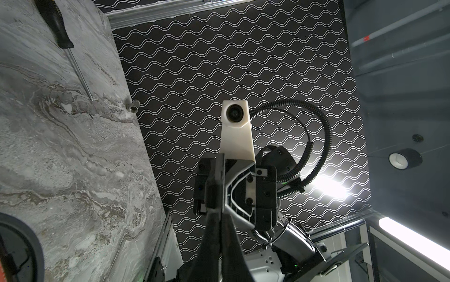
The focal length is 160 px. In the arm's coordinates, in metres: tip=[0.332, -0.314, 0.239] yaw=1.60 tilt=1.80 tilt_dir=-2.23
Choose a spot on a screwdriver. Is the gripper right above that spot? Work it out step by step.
Screwdriver: at (50, 11)
Where the gripper would land: left of the picture
Error right in the picture ≈ -0.381 m, ignoring height (the point only appears right of the landing spot because of the viewpoint)
Error up in the picture ≈ 0.058 m
Picture right, in the arm's axes = (cos(yaw), sin(yaw)) = (cos(1.60), sin(1.60)) = (-0.029, 1.000)
Picture up, in the arm's axes = (-sin(yaw), cos(yaw)) = (-1.000, -0.029)
Move = error right × picture right + error up × picture up = -0.381 × (-0.029, 1.000) + 0.058 × (-1.000, -0.029) = (-0.047, -0.383) m
Goal = tip + move = (0.332, -0.314) + (-0.047, -0.383) = (0.285, -0.697) m
Distance to move = √((-0.047)² + (-0.383)²) = 0.386 m
Lined up (within 0.02 m)? 0.386 ≥ 0.02, so no
